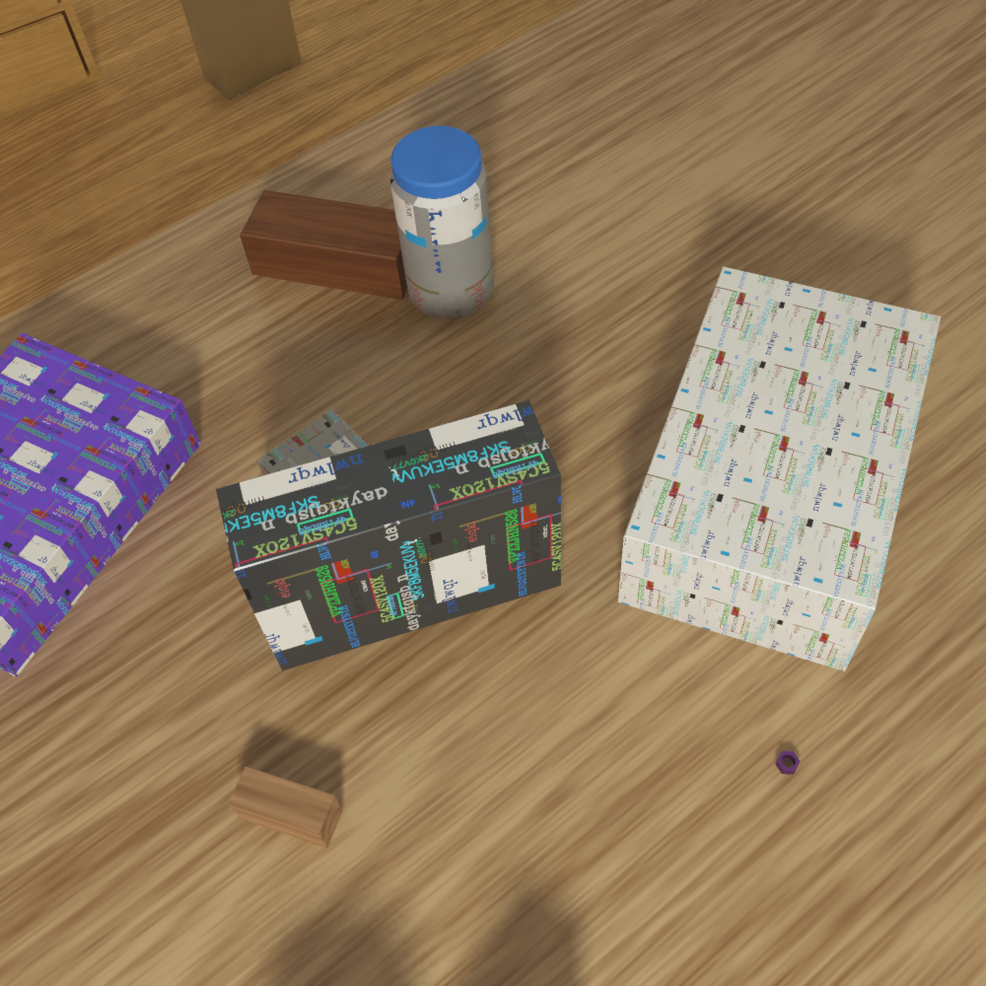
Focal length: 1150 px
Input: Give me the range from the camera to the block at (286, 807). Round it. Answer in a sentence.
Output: Its depth is about 28 in.
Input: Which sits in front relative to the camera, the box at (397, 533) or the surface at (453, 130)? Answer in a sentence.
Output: The box at (397, 533) is closer to the camera.
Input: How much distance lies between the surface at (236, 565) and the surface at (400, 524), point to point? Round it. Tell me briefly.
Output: Roughly 4 in in a straight line.
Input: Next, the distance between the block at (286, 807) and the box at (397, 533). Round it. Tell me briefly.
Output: Straight line: 7 in.
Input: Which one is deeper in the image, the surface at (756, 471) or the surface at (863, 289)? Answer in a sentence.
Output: The surface at (863, 289) is farther.
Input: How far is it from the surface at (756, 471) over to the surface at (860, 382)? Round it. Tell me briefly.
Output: 4 in or so.
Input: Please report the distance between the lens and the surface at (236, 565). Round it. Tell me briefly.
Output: Roughly 27 in.
